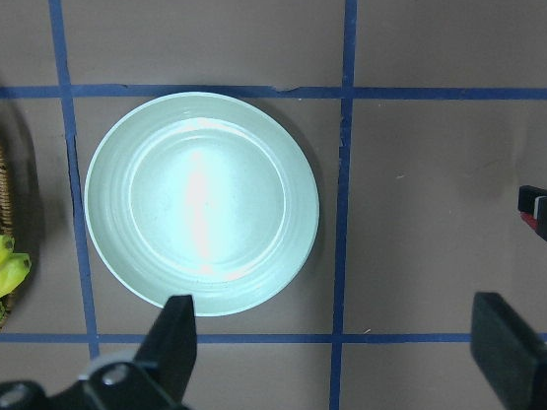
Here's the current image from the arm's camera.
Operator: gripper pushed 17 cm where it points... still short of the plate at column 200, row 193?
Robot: Yes.
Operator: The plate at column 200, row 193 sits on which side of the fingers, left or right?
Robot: Left, judging by the image.
